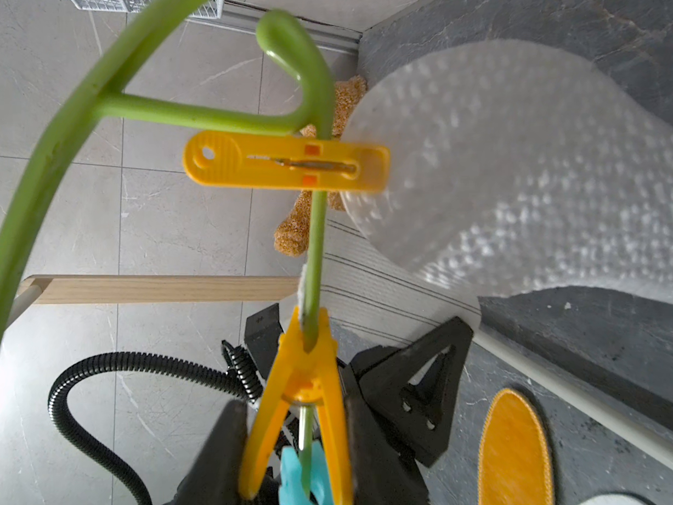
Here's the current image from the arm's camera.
> does the yellow clip @ (298,378) fall within 3.1 cm of gripper tips
True or false?
True
